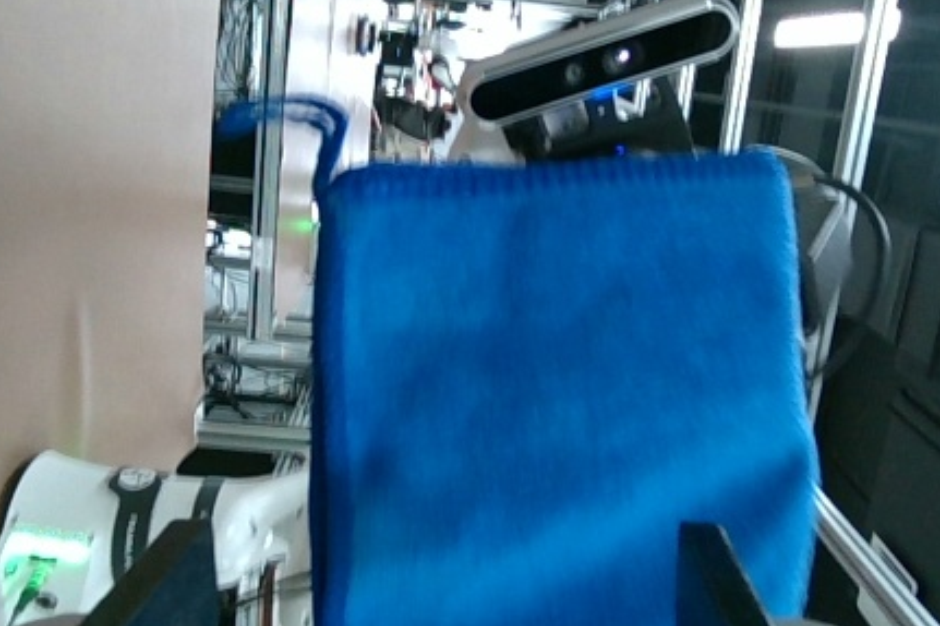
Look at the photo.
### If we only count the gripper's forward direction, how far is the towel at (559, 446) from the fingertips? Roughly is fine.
Around 3 cm to go.

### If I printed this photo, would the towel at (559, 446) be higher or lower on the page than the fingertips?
In the photo, the towel at (559, 446) appears higher than the fingertips.

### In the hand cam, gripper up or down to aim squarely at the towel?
Up, in its own frame.

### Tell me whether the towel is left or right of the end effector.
right

